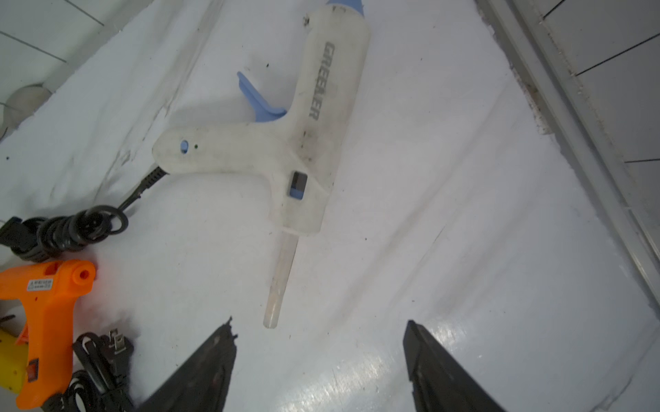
Input: If a sideways scanning beam hits the pale blue-triggered gun located at 313,124 after the orange gun located at 47,302, is it travelling toward the left or right?
Output: right
Input: Suppose the image were accidentally flipped left-to-right. On which side of centre would the orange gun located at 47,302 then be, left or right?
Output: right
Input: With y growing downward, would a filter keeping objects whose y is smaller than the y of the orange gun located at 47,302 keep the pale blue-triggered gun located at 313,124?
Output: yes
